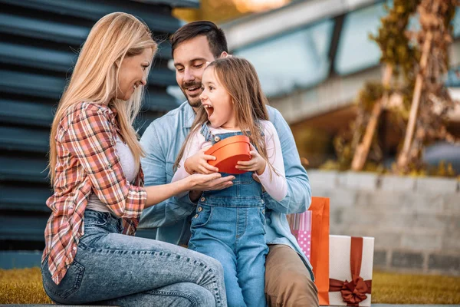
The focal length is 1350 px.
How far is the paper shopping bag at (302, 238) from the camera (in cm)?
698.0
